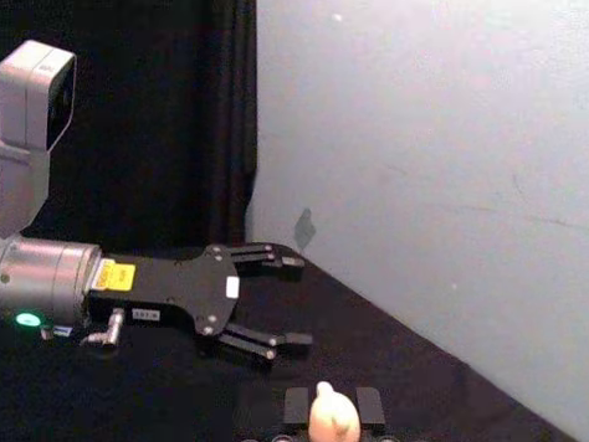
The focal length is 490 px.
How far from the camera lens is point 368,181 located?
0.669 meters

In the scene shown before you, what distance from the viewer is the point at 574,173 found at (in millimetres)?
410

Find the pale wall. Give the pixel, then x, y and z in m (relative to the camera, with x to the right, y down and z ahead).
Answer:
[498,137], at (0.201, -0.082, 0.478)

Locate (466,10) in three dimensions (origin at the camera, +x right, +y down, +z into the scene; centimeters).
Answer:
(17.6, -21.5, 50.5)

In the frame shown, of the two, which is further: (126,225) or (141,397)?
(126,225)

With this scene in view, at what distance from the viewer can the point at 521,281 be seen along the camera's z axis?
1.516ft

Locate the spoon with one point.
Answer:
[333,420]

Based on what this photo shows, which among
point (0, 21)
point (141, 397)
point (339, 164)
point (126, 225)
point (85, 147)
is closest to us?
point (141, 397)

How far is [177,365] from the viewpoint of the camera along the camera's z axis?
1.604 feet

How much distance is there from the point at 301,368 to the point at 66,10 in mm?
710

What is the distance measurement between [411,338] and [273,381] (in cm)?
19.0

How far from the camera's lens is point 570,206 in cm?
41.5

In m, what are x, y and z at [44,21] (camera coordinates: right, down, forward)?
(-0.406, -0.323, 0.819)

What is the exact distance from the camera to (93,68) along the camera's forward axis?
0.868 metres

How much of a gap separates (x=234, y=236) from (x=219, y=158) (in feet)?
0.544

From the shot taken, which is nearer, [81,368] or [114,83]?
[81,368]

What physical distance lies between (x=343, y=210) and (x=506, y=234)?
28.8cm

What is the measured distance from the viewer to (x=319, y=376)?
48.1 cm

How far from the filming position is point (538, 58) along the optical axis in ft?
1.428
